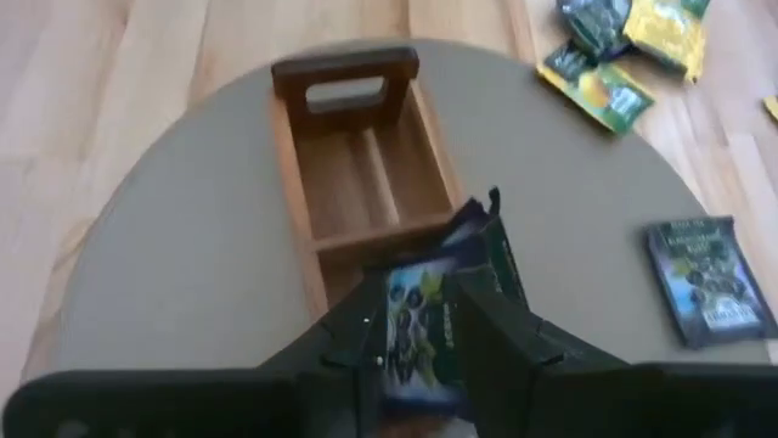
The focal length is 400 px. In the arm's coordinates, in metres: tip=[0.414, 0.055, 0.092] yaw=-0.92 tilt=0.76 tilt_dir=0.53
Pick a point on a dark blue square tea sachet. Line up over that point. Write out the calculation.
Dark blue square tea sachet: pixel (417, 319)
Going straight down, the gripper lands at: (401, 314)
Error right in the picture ~ 0.006 m
Error up in the picture ~ -0.002 m
Picture right, in the arm's axes = (cos(yaw), sin(yaw)) = (cos(-0.92), sin(-0.92)) = (0.606, -0.796)
Picture up, in the arm's axes = (-sin(yaw), cos(yaw)) = (0.796, 0.606)
Move = error right * picture right + error up * picture up = 0.006 * (0.606, -0.796) + (-0.002) * (0.796, 0.606) = (0.002, -0.006) m
Goal = tip + move = (0.414, 0.055) + (0.002, -0.006) = (0.416, 0.049) m
Length of the move = sqrt(0.002**2 + (-0.006)**2) = 0.006 m
Already lined up (within 0.02 m)? 0.006 < 0.02, so yes
